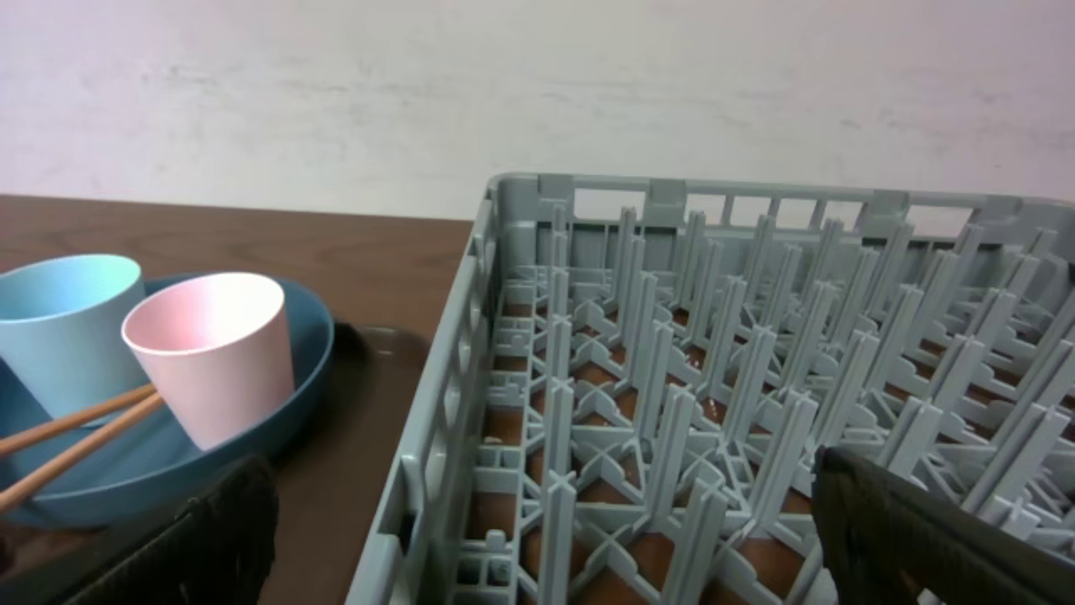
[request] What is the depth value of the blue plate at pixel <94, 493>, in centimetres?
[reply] 23.1 cm
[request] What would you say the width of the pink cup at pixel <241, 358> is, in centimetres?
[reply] 7.2 cm
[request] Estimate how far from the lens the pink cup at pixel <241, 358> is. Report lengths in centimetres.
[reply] 26.5 cm
